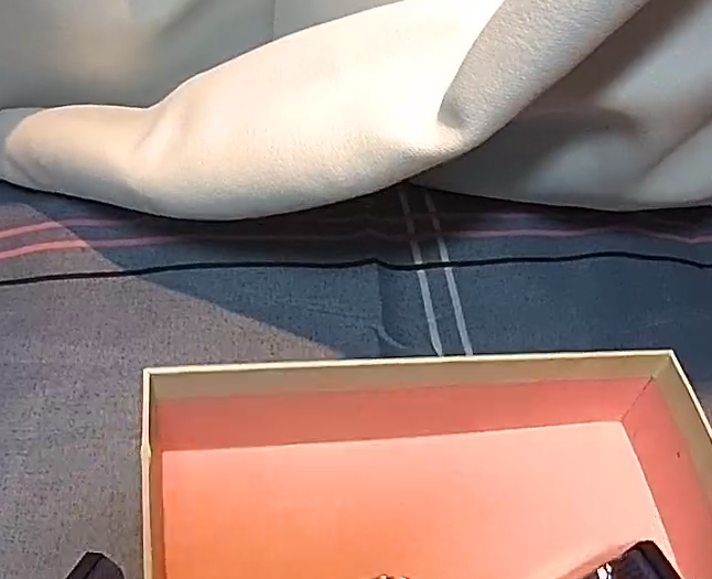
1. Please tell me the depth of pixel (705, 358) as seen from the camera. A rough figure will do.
30 centimetres
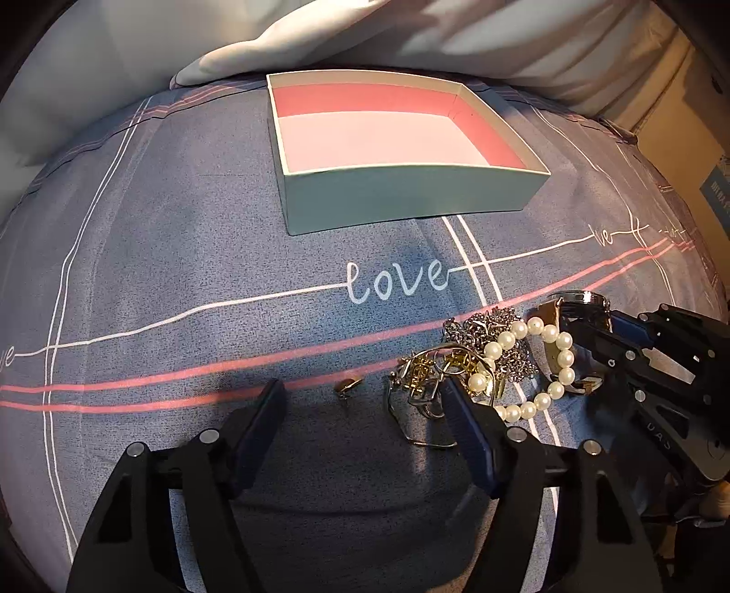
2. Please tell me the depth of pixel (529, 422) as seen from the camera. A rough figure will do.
13 centimetres
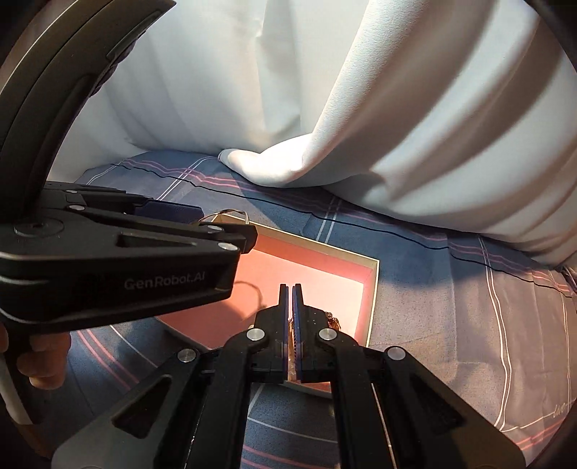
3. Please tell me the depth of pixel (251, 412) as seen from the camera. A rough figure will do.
15 centimetres
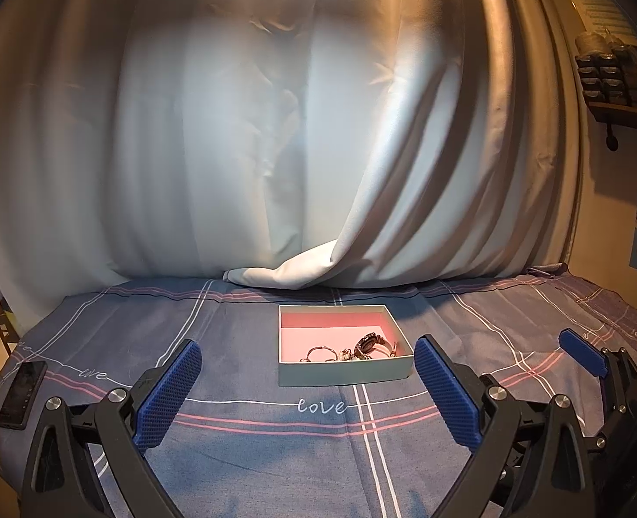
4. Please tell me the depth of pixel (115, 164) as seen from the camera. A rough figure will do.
40 centimetres
